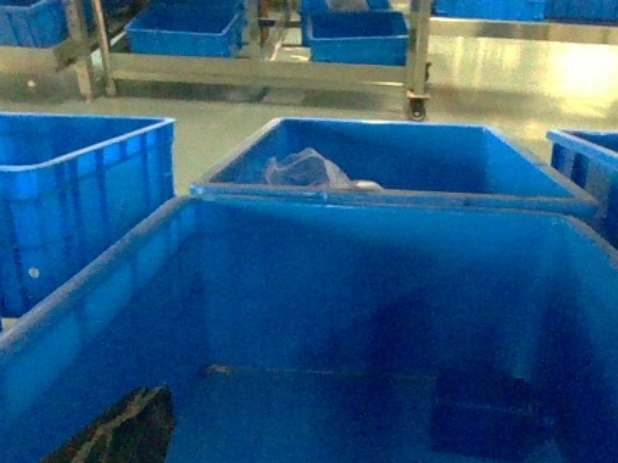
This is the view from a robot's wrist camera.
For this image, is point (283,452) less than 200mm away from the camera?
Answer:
no
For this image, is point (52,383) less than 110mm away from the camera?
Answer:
no
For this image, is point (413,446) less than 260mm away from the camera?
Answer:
no
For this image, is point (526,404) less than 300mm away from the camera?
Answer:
no
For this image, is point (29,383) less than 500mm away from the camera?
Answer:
yes
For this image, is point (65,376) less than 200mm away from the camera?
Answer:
no
